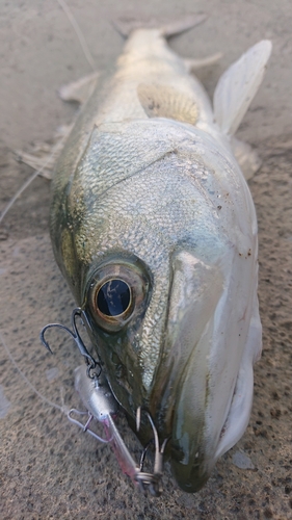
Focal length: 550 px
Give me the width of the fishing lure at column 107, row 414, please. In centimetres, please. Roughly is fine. 2 cm.
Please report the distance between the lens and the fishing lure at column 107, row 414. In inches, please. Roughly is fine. 7 in.
